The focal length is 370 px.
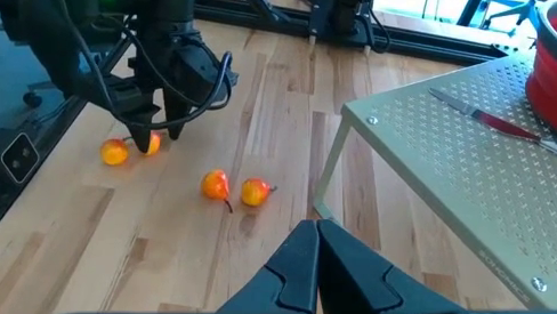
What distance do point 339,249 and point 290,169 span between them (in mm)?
398

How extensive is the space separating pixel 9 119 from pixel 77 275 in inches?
63.99

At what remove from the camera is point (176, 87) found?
0.400 metres

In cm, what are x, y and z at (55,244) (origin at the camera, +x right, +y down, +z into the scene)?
(-22.2, 8.8, 36.7)

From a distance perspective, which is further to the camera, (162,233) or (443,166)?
(162,233)

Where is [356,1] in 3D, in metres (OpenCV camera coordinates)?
(0.144, -0.284, 0.681)

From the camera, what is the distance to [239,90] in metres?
0.581

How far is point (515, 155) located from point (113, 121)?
0.467 meters

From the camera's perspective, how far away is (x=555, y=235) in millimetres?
261

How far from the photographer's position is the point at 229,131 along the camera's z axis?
0.515 metres

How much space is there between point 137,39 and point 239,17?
14.40 inches

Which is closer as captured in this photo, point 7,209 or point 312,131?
point 7,209

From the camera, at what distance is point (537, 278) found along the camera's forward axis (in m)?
0.234

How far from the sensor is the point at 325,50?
27.60 inches

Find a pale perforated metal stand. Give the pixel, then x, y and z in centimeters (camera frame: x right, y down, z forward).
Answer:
[495,169], at (18.2, 1.0, 30.3)

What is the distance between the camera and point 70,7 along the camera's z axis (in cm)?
30.9

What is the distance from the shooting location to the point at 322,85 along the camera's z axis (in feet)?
2.040

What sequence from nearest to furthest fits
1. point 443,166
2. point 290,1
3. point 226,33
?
point 443,166
point 226,33
point 290,1
